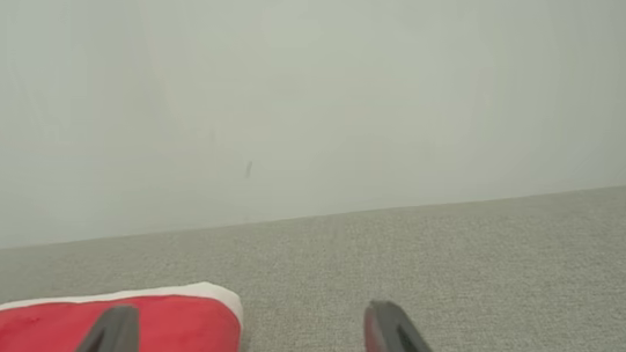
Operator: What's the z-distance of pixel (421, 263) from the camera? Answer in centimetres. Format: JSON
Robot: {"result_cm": 34.5}
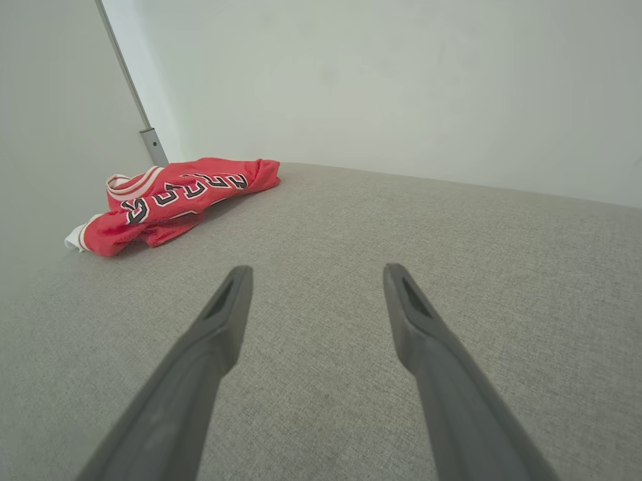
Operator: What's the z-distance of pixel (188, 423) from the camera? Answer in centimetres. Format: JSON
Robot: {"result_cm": 6.2}
